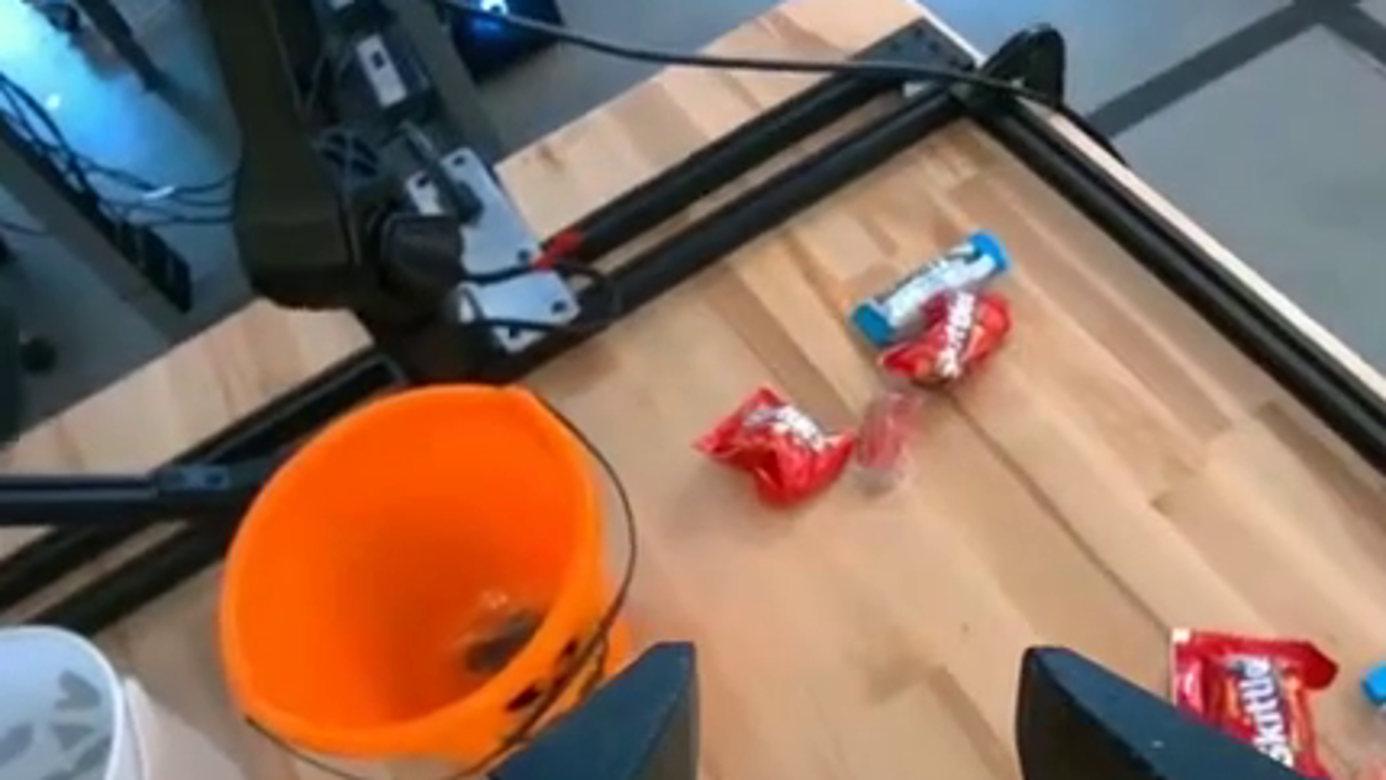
Query: how wide would u say the orange bucket at pixel (423, 520) is
Result: Close to 16.4 cm.
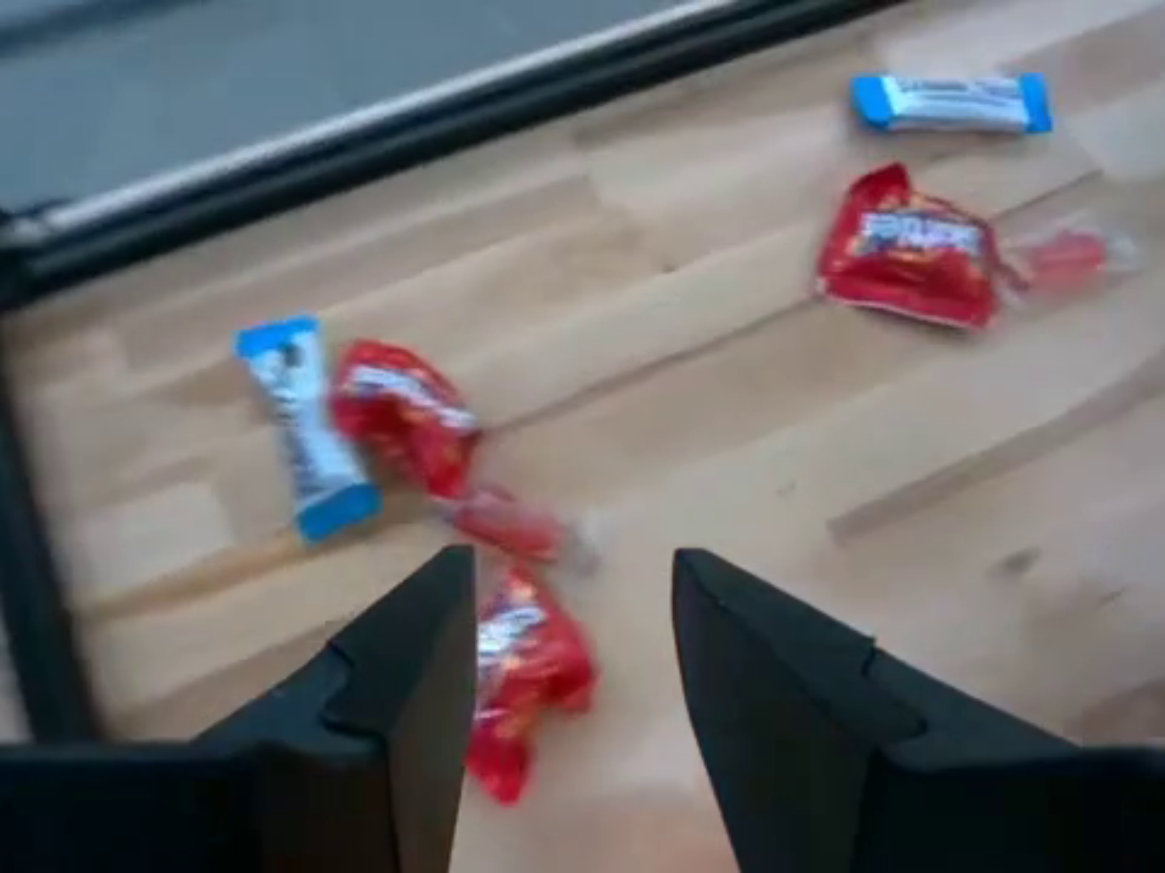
Query: how wide would u say the small red packet at pixel (913, 265) is
Result: Close to 7.9 cm.
